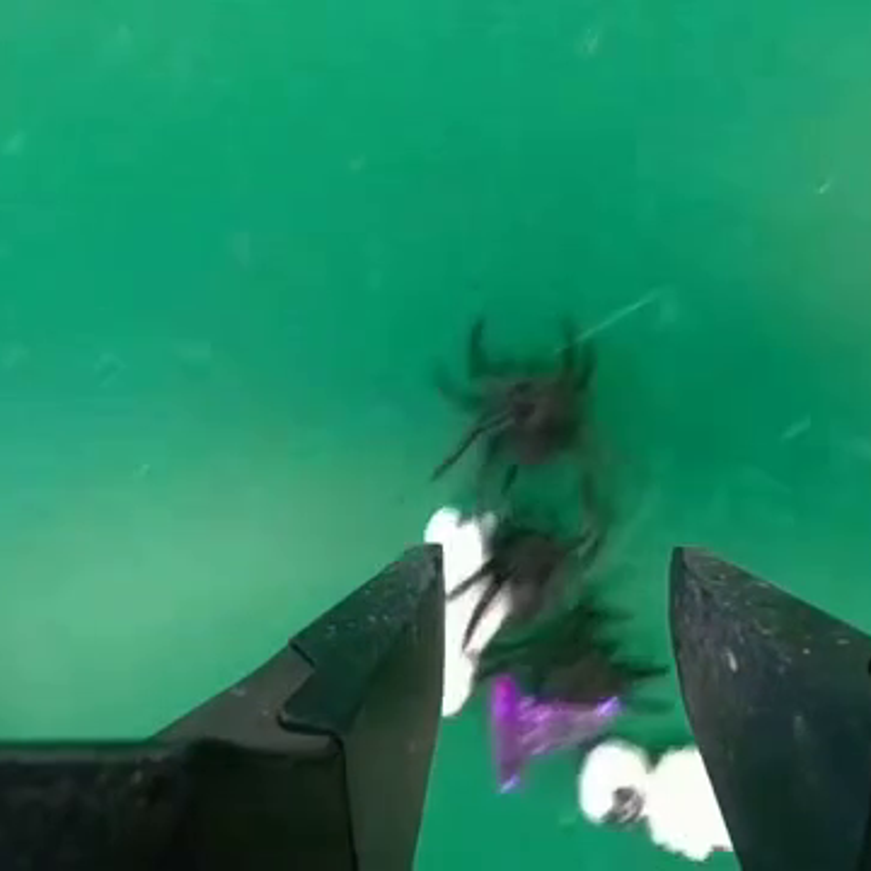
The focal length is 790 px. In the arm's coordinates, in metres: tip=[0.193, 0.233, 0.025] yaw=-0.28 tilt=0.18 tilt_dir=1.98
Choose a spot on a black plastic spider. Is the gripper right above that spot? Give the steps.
Black plastic spider: pixel (526, 402)
Where the gripper would land: (565, 517)
Gap right in the picture ≈ -0.007 m
Gap up in the picture ≈ 0.020 m
Picture right, in the arm's axes = (cos(yaw), sin(yaw)) = (cos(-0.28), sin(-0.28)) = (0.961, -0.276)
Picture up, in the arm's axes = (-sin(yaw), cos(yaw)) = (0.276, 0.961)
Move = gap right × picture right + gap up × picture up = -0.007 × (0.961, -0.276) + 0.020 × (0.276, 0.961) = (-0.001, 0.021) m
Target = tip + move = (0.193, 0.233) + (-0.001, 0.021) = (0.192, 0.254) m
Distance to move = √((-0.001)² + 0.021²) = 0.021 m
Lined up (within 0.02 m)? 0.021 ≥ 0.02, so no
